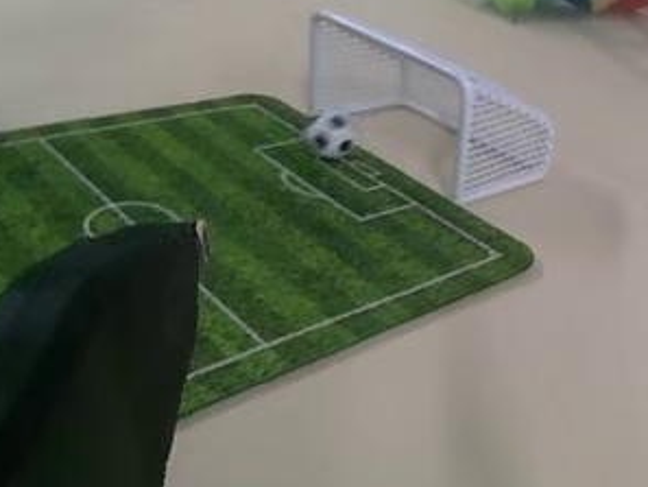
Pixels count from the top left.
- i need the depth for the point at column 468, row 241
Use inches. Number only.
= 12.8
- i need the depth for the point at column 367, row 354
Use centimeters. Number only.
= 26.4
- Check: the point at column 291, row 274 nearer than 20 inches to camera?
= Yes
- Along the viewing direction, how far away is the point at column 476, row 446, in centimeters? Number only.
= 23.0
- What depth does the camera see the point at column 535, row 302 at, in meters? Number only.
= 0.294
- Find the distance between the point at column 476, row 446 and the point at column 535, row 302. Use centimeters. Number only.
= 7.9
